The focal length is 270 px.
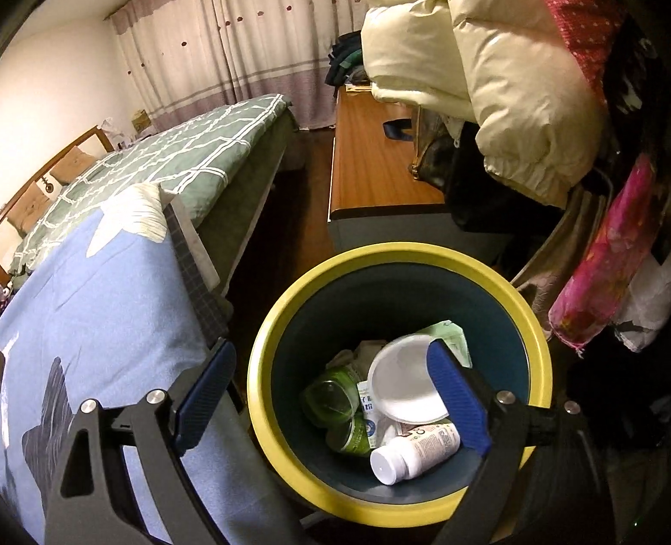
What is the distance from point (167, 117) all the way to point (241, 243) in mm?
2657

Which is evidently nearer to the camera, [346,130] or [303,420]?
[303,420]

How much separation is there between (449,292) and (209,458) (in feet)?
0.796

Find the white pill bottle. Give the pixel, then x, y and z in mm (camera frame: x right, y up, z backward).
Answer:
(414, 454), at (69, -156, -181)

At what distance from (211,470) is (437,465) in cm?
20.2

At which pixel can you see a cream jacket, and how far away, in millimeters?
(482,78), 119 millimeters

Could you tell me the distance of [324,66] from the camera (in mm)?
1996

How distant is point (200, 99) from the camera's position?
2.173 metres

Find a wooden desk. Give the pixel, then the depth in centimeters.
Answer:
[375,163], 62.7 centimeters

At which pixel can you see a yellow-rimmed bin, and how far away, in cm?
[286,301], 21.9 cm

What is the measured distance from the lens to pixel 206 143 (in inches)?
40.07

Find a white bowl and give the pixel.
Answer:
(403, 385)

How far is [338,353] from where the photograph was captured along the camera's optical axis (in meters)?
0.295

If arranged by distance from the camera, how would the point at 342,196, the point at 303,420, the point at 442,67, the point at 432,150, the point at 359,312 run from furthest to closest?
the point at 342,196
the point at 432,150
the point at 359,312
the point at 303,420
the point at 442,67

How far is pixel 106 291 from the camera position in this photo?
186 millimetres

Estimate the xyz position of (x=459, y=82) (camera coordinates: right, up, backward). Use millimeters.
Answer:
(101, 153, -154)

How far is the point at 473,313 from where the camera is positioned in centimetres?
23.3

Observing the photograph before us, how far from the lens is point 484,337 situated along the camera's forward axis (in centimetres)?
22.5

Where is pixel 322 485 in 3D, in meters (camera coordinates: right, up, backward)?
(-0.007, -0.132, -0.124)

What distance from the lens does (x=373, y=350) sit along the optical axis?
0.975ft

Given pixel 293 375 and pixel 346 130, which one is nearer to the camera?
pixel 293 375

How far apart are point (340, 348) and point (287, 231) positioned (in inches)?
51.26
